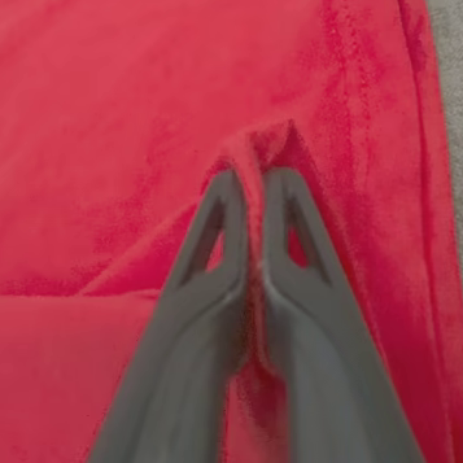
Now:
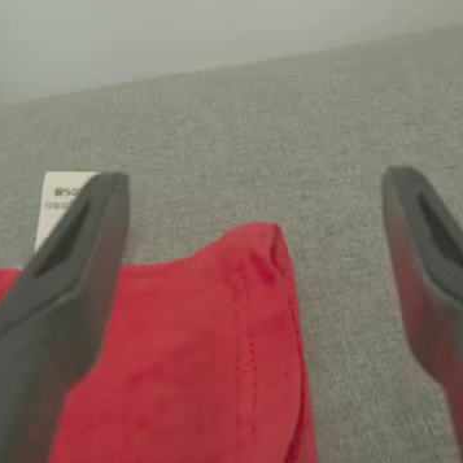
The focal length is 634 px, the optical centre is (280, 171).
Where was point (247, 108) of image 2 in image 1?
out of view
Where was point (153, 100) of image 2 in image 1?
out of view
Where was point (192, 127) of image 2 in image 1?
out of view
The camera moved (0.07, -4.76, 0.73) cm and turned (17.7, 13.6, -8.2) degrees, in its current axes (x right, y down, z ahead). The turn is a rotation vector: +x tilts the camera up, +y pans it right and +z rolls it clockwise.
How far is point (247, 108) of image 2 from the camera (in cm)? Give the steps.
In image 1: out of view, so can't triangulate
Depth by eye ~ 29.4 cm
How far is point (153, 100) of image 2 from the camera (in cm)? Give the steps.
In image 1: out of view, so can't triangulate
Depth by eye ~ 32.0 cm
